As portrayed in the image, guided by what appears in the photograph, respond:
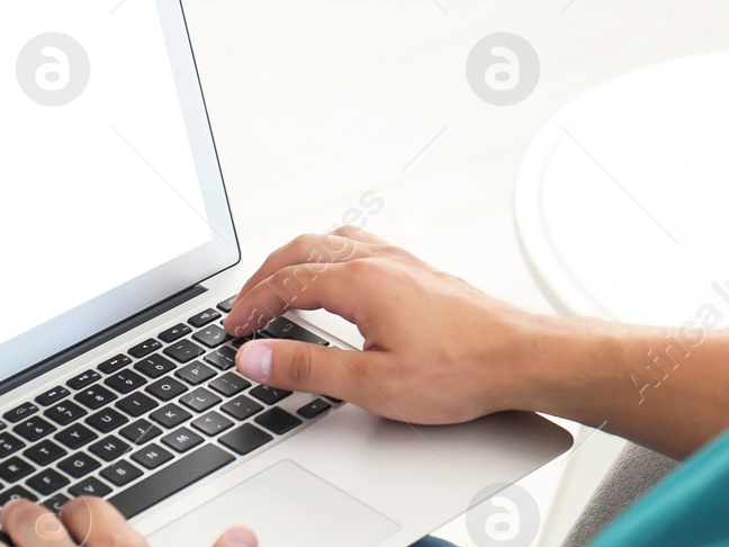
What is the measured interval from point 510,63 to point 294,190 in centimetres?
52

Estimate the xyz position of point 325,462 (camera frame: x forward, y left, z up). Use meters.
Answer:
(1.08, 0.03, -0.12)

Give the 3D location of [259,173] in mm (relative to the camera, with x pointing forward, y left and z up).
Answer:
(2478, 159, 150)

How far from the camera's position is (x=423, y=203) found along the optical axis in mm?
2433

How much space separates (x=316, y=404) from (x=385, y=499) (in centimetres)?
10

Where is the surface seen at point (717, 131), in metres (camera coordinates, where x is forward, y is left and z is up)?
(1.54, -0.33, 0.13)

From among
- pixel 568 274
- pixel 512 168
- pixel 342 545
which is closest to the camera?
pixel 342 545

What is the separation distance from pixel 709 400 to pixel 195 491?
13.3 inches

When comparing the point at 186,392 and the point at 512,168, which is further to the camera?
the point at 512,168

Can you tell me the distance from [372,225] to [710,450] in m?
1.59

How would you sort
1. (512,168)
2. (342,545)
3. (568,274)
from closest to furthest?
(342,545) → (568,274) → (512,168)

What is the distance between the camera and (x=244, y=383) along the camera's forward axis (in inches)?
45.0

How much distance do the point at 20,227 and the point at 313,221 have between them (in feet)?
4.23

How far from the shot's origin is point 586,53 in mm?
2782

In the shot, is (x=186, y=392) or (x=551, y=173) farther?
(x=551, y=173)

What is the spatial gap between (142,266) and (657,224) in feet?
1.58

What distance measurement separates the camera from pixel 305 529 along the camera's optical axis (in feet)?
3.41

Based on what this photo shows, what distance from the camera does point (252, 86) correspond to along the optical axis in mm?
2670

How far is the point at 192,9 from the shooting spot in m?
2.83

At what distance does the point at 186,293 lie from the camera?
1.22 metres

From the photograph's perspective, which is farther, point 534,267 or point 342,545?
point 534,267

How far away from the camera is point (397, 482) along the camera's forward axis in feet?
3.50

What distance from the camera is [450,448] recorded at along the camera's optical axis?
1090 millimetres
